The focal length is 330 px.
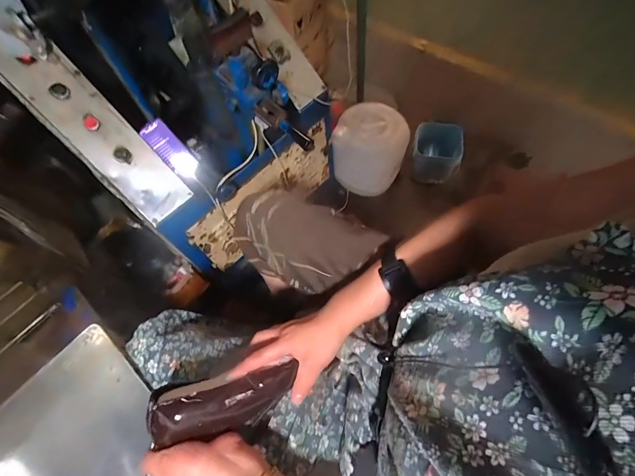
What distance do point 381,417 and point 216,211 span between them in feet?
2.527

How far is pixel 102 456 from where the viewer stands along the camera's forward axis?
0.500m

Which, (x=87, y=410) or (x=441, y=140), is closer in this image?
(x=87, y=410)

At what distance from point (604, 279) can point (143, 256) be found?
51.94 inches

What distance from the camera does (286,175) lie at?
1.108 m

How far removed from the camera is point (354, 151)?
142.8 cm

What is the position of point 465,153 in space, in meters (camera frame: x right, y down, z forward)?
(0.741, -0.425, 1.610)

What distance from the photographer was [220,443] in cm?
38.3

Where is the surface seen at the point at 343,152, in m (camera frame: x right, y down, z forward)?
(0.118, -0.376, 1.435)

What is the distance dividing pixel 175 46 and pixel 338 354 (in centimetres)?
83.1

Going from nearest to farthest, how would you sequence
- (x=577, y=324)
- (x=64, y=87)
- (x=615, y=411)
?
(x=615, y=411) → (x=577, y=324) → (x=64, y=87)

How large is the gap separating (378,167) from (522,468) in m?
1.379

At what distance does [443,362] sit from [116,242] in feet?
4.063

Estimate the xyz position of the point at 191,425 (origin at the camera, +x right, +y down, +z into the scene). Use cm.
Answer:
(-14.8, 22.0, 40.0)

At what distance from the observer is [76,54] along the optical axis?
34.03 inches

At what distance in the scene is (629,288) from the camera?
0.164 meters

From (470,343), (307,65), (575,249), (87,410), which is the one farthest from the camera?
(307,65)

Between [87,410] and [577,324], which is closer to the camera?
[577,324]

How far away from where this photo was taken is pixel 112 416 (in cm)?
53.1

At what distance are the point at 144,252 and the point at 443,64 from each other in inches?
80.11

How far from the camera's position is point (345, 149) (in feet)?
4.679

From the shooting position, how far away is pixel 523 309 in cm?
20.7

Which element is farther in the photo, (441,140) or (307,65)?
(441,140)
